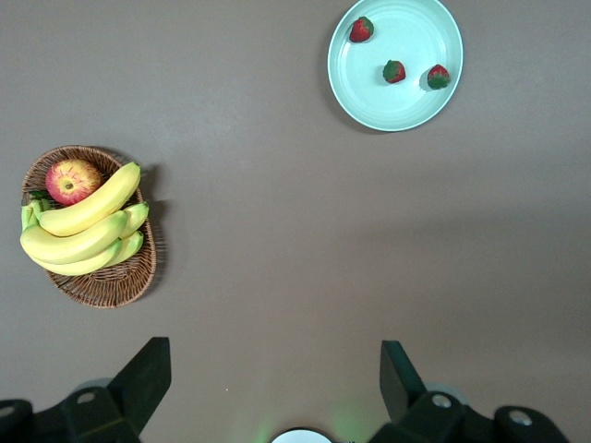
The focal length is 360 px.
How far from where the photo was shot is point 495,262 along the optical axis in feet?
2.01

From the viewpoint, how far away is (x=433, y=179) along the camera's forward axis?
22.99 inches

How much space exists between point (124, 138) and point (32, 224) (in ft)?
0.63

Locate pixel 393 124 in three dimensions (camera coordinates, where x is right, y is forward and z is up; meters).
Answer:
(0.149, 0.556, 0.158)

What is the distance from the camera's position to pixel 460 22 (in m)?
0.53

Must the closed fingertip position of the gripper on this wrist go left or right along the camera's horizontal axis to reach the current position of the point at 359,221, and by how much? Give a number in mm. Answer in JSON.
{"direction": "right", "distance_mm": 113}

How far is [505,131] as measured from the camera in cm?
56.4

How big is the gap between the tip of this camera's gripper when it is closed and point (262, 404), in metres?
0.60

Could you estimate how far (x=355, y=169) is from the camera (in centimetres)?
58.4

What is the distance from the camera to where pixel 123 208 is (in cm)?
58.4

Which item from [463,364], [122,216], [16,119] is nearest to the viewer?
[122,216]

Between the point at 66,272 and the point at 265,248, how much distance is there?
12.36 inches

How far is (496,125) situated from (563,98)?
0.350 feet

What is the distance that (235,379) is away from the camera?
68.1 centimetres

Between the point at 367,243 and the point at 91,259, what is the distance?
440mm

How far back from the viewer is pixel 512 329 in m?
0.64

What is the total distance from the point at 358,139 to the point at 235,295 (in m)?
0.34

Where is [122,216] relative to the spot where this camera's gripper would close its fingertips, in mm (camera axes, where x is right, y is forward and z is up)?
(-255, 372, 76)

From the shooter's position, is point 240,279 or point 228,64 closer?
point 228,64

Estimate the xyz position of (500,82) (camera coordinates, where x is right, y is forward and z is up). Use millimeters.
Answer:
(313, 548, 221)

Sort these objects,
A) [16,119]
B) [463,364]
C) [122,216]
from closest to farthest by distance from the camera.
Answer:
[122,216] < [16,119] < [463,364]

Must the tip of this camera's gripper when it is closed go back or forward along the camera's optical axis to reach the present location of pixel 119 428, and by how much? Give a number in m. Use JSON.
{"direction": "back", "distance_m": 0.079}

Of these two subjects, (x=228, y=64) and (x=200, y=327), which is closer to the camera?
(x=228, y=64)

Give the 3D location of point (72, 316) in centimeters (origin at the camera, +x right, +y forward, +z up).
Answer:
(-42.2, 66.2, -16.9)

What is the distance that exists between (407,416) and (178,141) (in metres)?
0.57

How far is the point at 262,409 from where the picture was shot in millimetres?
695

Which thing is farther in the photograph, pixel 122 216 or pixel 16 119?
pixel 16 119
